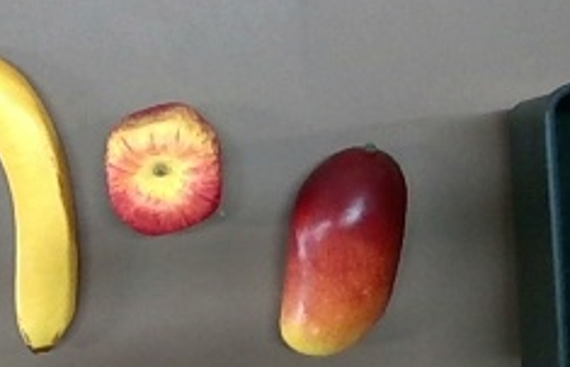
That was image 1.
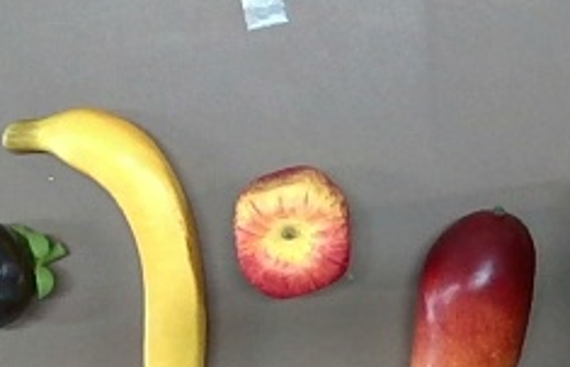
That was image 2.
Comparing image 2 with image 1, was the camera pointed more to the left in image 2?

yes

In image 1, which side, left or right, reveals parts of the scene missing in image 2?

right

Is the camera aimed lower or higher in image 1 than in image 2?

lower

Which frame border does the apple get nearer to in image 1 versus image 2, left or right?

left

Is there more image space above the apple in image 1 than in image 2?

no

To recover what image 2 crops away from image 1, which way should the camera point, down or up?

down

